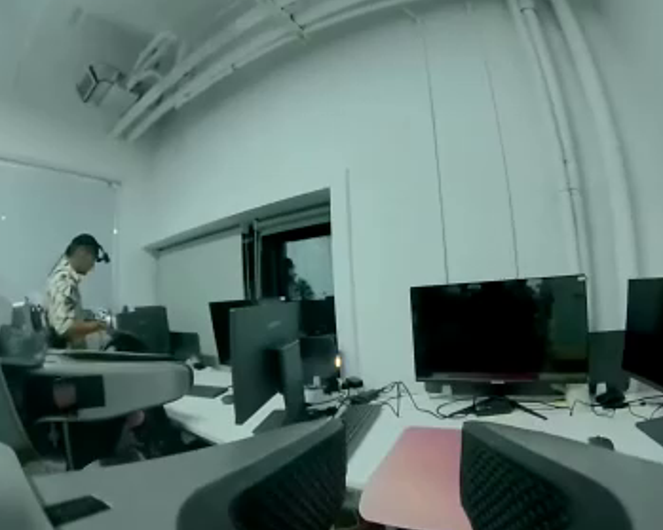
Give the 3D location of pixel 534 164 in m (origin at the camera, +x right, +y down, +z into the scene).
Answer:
(0.822, -0.442, 0.965)

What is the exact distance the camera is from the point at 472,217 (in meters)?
1.108

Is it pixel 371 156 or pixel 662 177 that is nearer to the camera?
pixel 662 177

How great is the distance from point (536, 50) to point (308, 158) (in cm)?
130.4

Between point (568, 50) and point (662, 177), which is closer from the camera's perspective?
point (662, 177)

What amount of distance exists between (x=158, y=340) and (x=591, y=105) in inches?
108.29

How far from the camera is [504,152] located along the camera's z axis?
3.411 feet

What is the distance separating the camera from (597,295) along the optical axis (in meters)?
0.789

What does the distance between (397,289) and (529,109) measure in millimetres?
1027

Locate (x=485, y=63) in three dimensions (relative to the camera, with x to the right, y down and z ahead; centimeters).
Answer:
(68.2, -100.1, 109.5)

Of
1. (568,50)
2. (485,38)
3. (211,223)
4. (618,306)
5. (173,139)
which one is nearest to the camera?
(618,306)

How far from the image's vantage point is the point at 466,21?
115.4 centimetres

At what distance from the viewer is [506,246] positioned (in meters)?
1.022

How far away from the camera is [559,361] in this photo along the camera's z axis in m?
0.708

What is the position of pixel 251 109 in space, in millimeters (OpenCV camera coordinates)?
(-602, -1093, 1959)

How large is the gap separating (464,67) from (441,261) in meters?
0.981

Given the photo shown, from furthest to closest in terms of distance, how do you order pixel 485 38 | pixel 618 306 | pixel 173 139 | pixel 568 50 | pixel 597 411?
pixel 173 139, pixel 485 38, pixel 568 50, pixel 618 306, pixel 597 411

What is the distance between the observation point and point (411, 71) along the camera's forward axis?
1.307 metres

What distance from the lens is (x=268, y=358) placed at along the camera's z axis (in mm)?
955

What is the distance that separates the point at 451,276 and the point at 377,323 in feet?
1.377

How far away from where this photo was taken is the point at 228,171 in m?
2.019

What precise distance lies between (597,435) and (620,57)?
5.153 feet

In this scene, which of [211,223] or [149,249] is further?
[149,249]
